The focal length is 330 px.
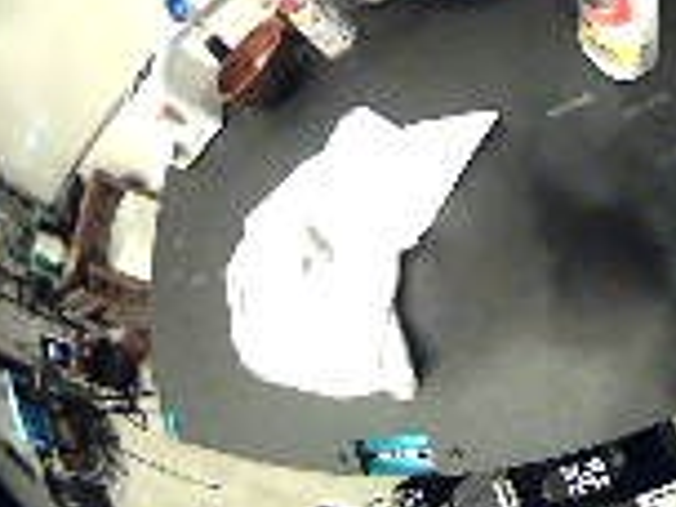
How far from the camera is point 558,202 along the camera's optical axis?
27.7cm

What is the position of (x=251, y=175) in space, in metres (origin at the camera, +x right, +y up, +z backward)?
(-0.160, 0.129, -0.627)

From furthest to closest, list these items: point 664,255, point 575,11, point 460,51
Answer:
point 460,51
point 575,11
point 664,255

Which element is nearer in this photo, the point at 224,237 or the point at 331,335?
the point at 331,335

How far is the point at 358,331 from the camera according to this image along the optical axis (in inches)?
14.03

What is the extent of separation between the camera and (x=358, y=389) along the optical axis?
1.207 ft

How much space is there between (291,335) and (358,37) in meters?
0.49

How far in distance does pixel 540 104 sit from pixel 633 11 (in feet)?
0.51

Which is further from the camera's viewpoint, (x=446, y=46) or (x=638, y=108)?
(x=446, y=46)

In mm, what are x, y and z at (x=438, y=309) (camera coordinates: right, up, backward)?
(98, -60, -352)

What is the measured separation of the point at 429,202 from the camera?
0.36m

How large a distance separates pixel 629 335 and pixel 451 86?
13.96 inches

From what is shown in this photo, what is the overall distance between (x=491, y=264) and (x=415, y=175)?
130 mm

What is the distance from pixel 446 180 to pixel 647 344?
0.26 m

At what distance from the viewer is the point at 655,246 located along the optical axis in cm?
21.2

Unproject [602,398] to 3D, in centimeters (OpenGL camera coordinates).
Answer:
(20.2, -14.9, -23.8)

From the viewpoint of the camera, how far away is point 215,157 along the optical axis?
0.74 meters

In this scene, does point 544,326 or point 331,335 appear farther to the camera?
point 331,335

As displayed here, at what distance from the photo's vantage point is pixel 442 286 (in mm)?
352

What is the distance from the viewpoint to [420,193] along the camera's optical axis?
0.37m

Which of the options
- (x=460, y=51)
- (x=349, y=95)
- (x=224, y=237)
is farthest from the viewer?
(x=224, y=237)

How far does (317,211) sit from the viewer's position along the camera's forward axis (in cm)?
38.3

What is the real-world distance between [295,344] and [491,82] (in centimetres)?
38.9
